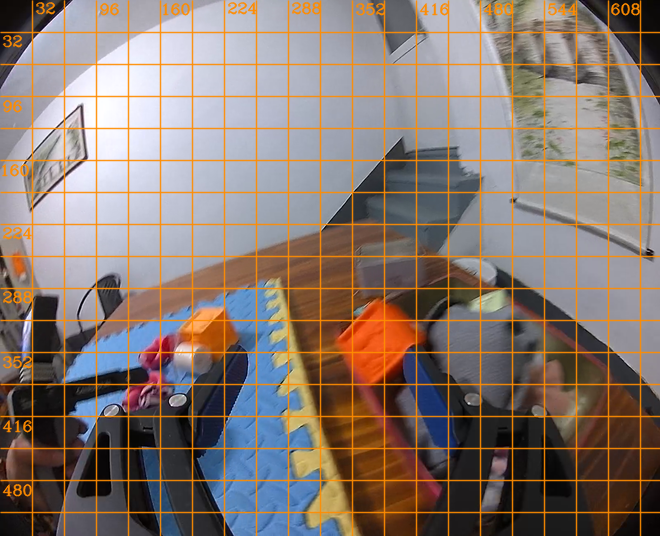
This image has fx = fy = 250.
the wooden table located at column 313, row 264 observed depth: 59 cm
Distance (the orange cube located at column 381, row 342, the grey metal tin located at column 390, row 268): 21 cm
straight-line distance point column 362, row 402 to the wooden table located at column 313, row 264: 40 cm
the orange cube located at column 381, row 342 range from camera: 20 cm
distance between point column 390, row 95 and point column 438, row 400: 235 cm
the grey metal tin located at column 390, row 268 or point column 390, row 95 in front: the grey metal tin located at column 390, row 268
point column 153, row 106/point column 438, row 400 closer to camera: point column 438, row 400
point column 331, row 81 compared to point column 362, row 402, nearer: point column 362, row 402
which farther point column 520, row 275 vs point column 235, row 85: point column 235, row 85
